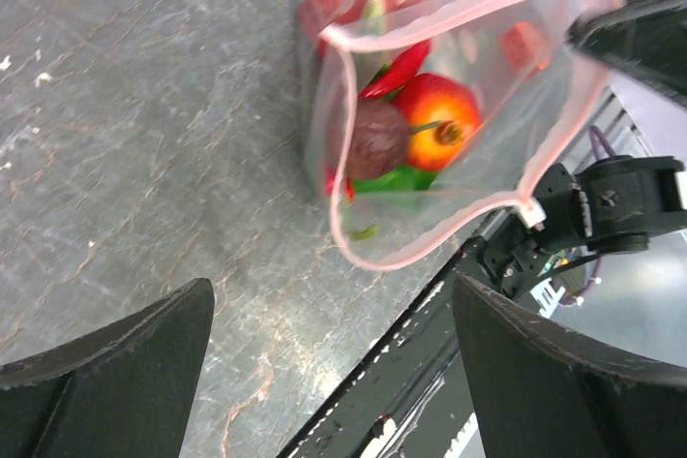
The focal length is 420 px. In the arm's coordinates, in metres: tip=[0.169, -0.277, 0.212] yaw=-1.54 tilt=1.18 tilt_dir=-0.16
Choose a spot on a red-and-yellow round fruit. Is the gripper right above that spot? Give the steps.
Red-and-yellow round fruit: pixel (436, 107)
Where the gripper would land: (226, 316)
Gap right in the image ~ 0.094 m
Gap up in the image ~ 0.121 m
Image right, in the arm's axes = (cos(yaw), sin(yaw)) = (cos(-1.54), sin(-1.54)) = (0.031, -1.000)
Image up, in the arm's axes = (-sin(yaw), cos(yaw)) = (1.000, 0.031)
Move = gap right * image right + gap up * image up = 0.094 * (0.031, -1.000) + 0.121 * (1.000, 0.031) = (0.124, -0.090) m
Target = tip + move = (0.169, -0.277) + (0.124, -0.090) = (0.293, -0.367) m
Distance to move = sqrt(0.124**2 + (-0.090)**2) = 0.153 m
Lined up (within 0.02 m)? 0.153 >= 0.02, so no
